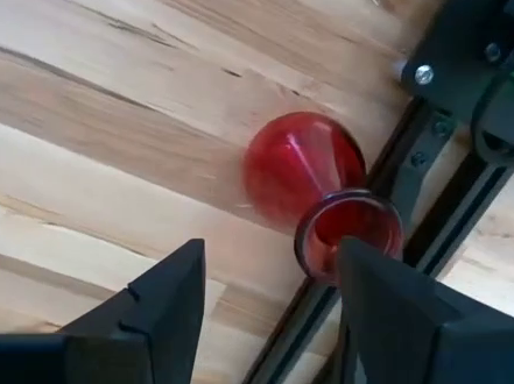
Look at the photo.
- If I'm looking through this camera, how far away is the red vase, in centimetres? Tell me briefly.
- Looks like 20 centimeters.
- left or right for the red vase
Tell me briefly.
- Easy: right.
